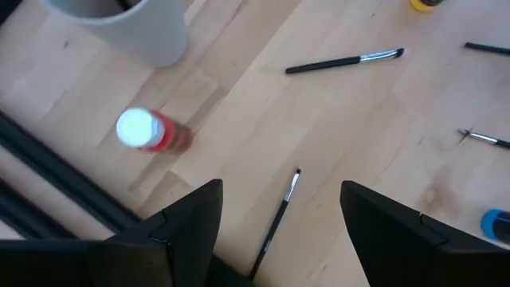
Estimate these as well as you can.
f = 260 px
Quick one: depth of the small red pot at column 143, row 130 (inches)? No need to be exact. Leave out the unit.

7

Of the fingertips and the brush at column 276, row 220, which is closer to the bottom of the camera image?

the brush at column 276, row 220

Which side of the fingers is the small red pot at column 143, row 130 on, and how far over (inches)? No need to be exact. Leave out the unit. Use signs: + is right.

-4

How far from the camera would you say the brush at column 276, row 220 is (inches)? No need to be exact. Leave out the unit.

11

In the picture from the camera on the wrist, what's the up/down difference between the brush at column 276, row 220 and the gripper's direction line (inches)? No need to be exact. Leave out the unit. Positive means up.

-4

